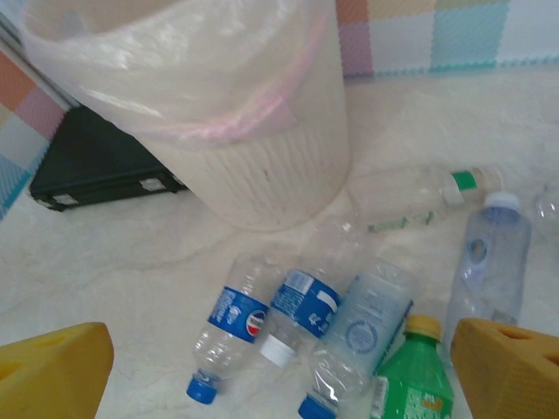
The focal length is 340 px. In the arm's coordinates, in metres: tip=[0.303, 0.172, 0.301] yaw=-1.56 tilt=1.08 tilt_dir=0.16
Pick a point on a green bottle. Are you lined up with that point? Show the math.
Green bottle: at (412, 386)
Going straight down, the gripper lands at: (365, 412)
Offset right in the picture ≈ 0.043 m
Offset up in the picture ≈ 0.014 m
Picture right, in the arm's axes = (cos(yaw), sin(yaw)) = (cos(-1.56), sin(-1.56)) = (0.011, -1.000)
Picture up, in the arm's axes = (-sin(yaw), cos(yaw)) = (1.000, 0.011)
Move = offset right × picture right + offset up × picture up = 0.043 × (0.011, -1.000) + 0.014 × (1.000, 0.011) = (0.014, -0.043) m
Goal = tip + move = (0.303, 0.172) + (0.014, -0.043) = (0.317, 0.129) m
Length of the move = √(0.014² + (-0.043)²) = 0.045 m
Lined up (within 0.02 m)? 0.045 ≥ 0.02, so no
